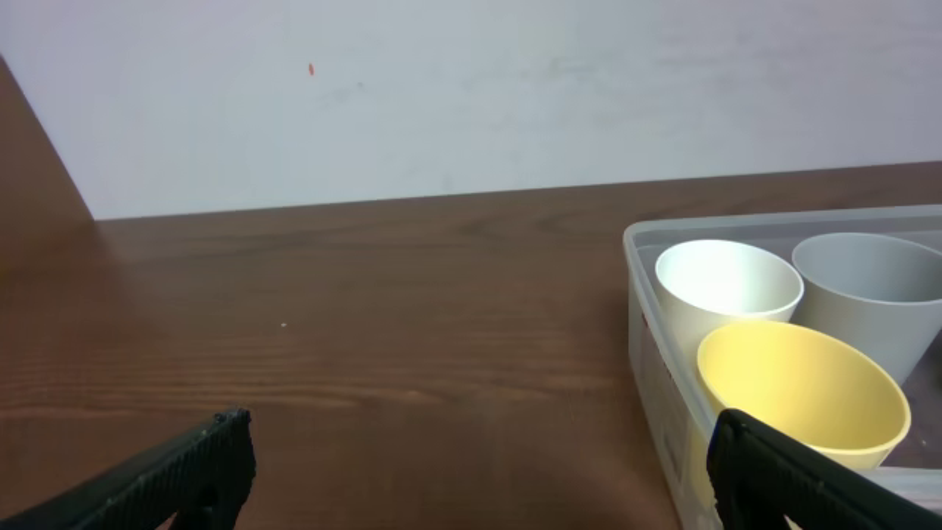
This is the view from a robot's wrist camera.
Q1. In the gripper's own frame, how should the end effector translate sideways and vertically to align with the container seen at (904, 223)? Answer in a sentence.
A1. Move the gripper 268 millimetres to the right and 34 millimetres down.

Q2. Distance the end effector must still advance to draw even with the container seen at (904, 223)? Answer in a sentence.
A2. Along the tool axis, the container seen at (904, 223) sits beyond the tool tip by 207 millimetres.

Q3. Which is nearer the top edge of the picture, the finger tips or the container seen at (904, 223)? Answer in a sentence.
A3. The container seen at (904, 223) is nearer the top of the picture than the finger tips.

